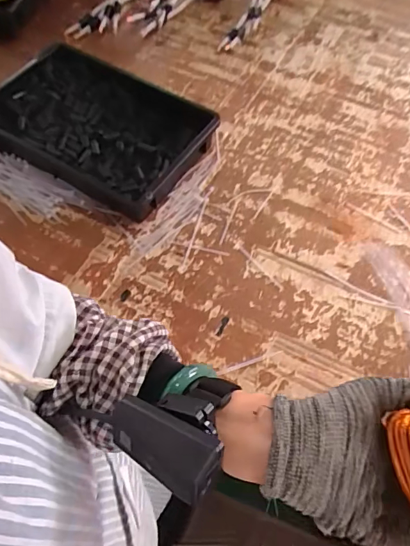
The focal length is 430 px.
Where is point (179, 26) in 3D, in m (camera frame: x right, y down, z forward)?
(-0.059, -0.581, 1.093)

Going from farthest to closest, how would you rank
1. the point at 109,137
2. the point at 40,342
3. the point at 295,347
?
1. the point at 109,137
2. the point at 295,347
3. the point at 40,342

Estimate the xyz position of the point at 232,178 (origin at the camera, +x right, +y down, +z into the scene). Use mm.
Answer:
(51, -169, 808)

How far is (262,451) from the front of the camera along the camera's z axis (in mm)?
257

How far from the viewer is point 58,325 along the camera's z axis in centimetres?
30.5

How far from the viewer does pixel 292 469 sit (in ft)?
0.815

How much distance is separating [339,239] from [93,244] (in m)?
0.408

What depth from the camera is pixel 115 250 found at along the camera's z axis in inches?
28.28

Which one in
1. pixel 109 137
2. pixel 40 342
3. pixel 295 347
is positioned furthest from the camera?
pixel 109 137

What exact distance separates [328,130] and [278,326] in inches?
17.34

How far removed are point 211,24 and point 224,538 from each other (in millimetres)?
1201

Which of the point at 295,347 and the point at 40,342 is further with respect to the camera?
the point at 295,347

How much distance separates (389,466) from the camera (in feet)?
0.894

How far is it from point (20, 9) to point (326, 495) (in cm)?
120.0

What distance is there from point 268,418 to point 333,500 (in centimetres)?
6.1

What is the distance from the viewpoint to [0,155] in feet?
2.677

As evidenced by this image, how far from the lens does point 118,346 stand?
301 mm

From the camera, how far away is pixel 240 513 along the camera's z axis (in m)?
0.986

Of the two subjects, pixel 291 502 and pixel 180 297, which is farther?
pixel 180 297

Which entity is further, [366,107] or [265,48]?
[265,48]

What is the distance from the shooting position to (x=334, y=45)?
102.3 cm

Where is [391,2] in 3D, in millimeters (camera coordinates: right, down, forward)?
(456, -654, 1113)

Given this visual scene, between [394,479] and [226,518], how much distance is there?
84.6 centimetres
